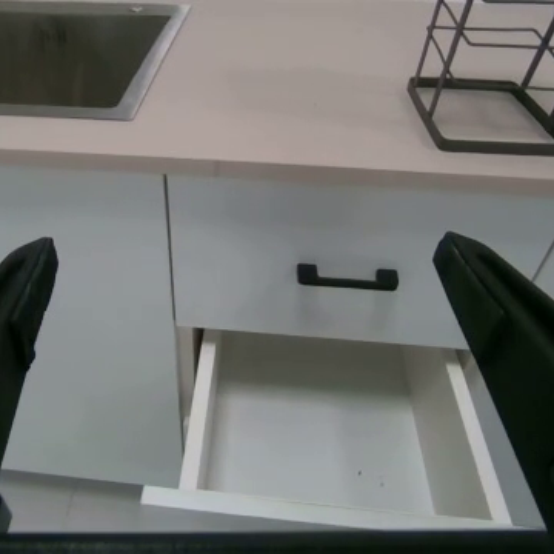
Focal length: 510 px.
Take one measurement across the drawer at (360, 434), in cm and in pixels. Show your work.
Actual size ~ 31.8 cm
Opposite edges: (189, 421), (485, 444)
Apparent size = sqrt((485 - 189)**2 + (444 - 421)**2) = 297 px
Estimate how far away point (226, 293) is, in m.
0.551
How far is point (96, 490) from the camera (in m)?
0.930
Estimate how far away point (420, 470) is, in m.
0.646
